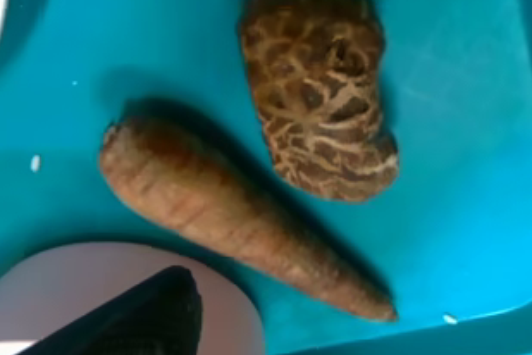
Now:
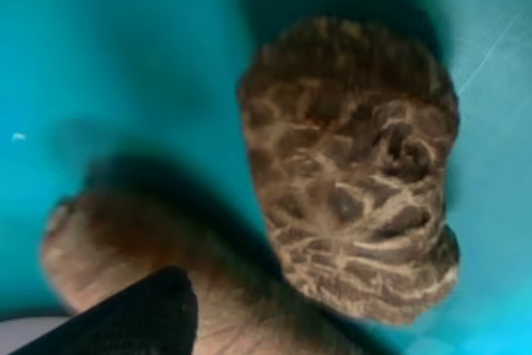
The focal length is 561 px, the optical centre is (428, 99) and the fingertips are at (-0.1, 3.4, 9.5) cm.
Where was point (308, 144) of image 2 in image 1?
[284, 51]
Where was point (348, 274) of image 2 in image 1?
[317, 157]
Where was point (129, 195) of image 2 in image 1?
[158, 119]
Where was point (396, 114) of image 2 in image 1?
[340, 32]
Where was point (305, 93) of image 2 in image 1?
[281, 20]
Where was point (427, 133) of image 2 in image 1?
[361, 45]
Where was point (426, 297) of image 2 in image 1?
[374, 175]
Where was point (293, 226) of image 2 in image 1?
[278, 115]
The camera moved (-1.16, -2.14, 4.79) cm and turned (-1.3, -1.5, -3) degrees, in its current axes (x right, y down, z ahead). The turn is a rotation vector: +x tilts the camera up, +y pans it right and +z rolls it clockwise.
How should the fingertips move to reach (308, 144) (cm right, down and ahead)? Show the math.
Match in image 1: (284, 51)
Lens distortion: small
Without the rotation = (284, 51) rotated by (1.3, 1.5, 3) degrees = (302, 31)
Shift in y = 31 − 144 = -113 px
Pixels from centre = 31 − 99 = -68 px
Depth = (focal length × move down − pixels from centre × move ahead) ÷ shift = (561 × (-2.14) − (-68) × 4.79) ÷ (-113) = (-1200.54 − (-325.72)) ÷ (-113) = -874.82 ÷ (-113) = 7.7 cm
Right of the camera = (x − centre x) × depth ÷ focal length = (308 − 428) × 7.7 ÷ 561 = -1.6 cm
Down from the camera = (y − centre y) × depth ÷ focal length = (144 − 99) × 7.7 ÷ 561 = 0.6 cm
From the fingertips = (right, down, depth) − fingertips = (-1.6, 0.6, 7.7) − (-0.1, 3.4, 9.5) = (-1.5, -2.8, -1.8) cm
Is that point where the fingertips would close? no
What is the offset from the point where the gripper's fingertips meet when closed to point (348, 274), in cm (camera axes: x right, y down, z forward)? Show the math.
Match in image 1: (317, 157)
Lens distortion: small
Without the rotation = (317, 157) rotated by (1.3, 1.5, 3) degrees = (330, 138)
Shift in y = 138 − 274 = -136 px
Pixels from centre = 138 − 99 = 39 px
Depth = (focal length × move down − pixels from centre × move ahead) ÷ shift = (561 × (-2.14) − 39 × 4.79) ÷ (-136) = (-1200.54 − 186.81) ÷ (-136) = -1387.35 ÷ (-136) = 10.2 cm
Right of the camera = (x − centre x) × depth ÷ focal length = (348 − 428) × 10.2 ÷ 561 = -1.5 cm
Down from the camera = (y − centre y) × depth ÷ focal length = (274 − 99) × 10.2 ÷ 561 = 3.2 cm
From the fingertips = (right, down, depth) − fingertips = (-1.5, 3.2, 10.2) − (-0.1, 3.4, 9.5) = (-1.4, -0.2, 0.7) cm
Is that point where the fingertips would close? maybe
